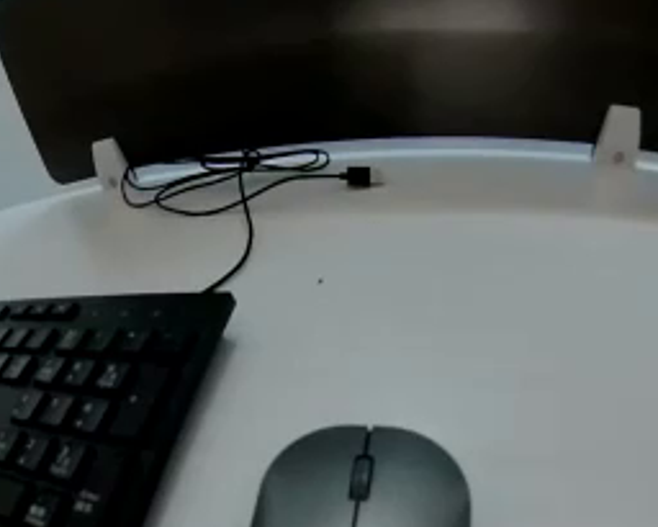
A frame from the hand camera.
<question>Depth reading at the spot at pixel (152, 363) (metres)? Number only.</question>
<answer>0.145</answer>
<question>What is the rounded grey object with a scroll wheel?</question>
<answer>It is a computer mouse.</answer>
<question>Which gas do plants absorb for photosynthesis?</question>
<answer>Carbon dioxide</answer>
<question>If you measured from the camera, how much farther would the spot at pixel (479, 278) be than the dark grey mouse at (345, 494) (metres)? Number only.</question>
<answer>0.112</answer>
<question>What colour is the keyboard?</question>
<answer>The keyboard is black.</answer>
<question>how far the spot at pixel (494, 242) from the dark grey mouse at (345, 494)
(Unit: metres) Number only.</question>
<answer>0.187</answer>
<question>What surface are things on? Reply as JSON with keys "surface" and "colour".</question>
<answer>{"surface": "desk", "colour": "white"}</answer>
